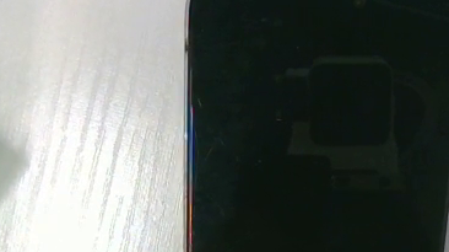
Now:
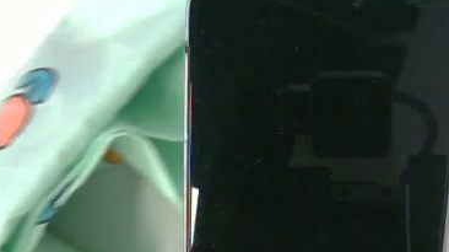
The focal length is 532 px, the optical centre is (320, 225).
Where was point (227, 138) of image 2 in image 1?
moved
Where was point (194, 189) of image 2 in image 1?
moved
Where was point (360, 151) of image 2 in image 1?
moved
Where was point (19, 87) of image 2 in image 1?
out of view
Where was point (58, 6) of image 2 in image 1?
out of view
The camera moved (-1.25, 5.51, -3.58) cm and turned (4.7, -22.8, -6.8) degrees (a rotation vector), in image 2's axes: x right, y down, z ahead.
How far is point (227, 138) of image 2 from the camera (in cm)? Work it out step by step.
Same point in image 1: it moved, so can't triangulate
Estimated depth ≈ 13.2 cm
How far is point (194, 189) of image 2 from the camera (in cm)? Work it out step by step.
Same point in image 1: it moved, so can't triangulate
Estimated depth ≈ 13.5 cm
